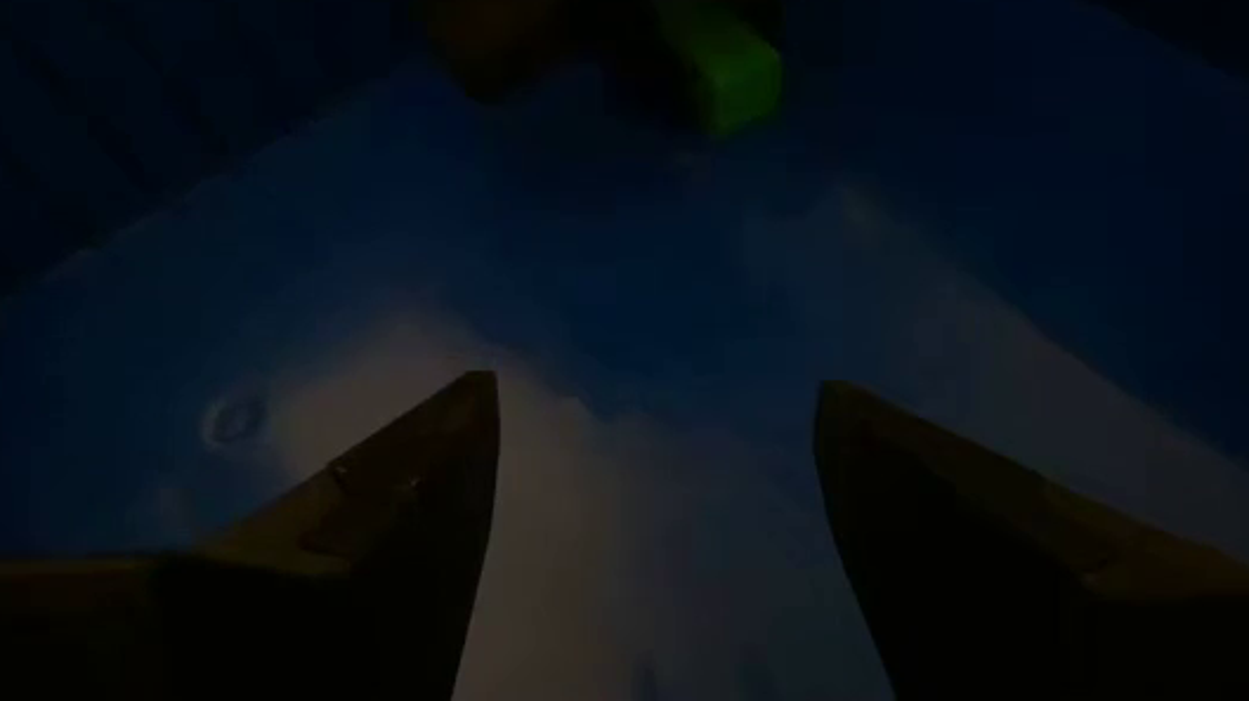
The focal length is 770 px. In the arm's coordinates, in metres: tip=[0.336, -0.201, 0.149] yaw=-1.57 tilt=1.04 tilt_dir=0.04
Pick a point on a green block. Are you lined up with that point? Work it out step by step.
Green block: pixel (733, 62)
Going straight down, the gripper lands at: (652, 645)
Offset right in the picture ≈ 0.041 m
Offset up in the picture ≈ 0.196 m
Picture right, in the arm's axes = (cos(yaw), sin(yaw)) = (cos(-1.57), sin(-1.57)) = (0.001, -1.000)
Picture up, in the arm's axes = (-sin(yaw), cos(yaw)) = (1.000, 0.001)
Move = offset right × picture right + offset up × picture up = 0.041 × (0.001, -1.000) + 0.196 × (1.000, 0.001) = (0.196, -0.041) m
New position = tip + move = (0.336, -0.201) + (0.196, -0.041) = (0.532, -0.242) m
Distance to move = √(0.196² + (-0.041)²) = 0.200 m
Lined up (within 0.02 m)? 0.200 ≥ 0.02, so no
